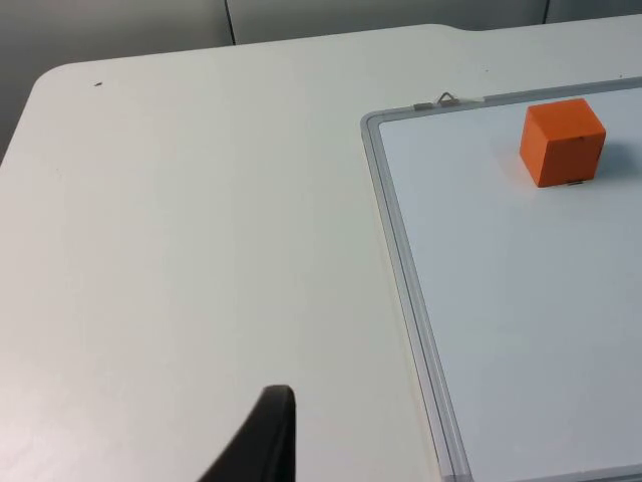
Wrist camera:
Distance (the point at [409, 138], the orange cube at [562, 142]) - 14.8 cm.
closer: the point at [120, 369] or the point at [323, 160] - The point at [120, 369].
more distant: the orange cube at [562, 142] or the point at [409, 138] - The point at [409, 138].
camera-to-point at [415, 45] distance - 71.6 cm.
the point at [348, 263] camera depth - 50.1 cm.
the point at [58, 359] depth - 46.1 cm.
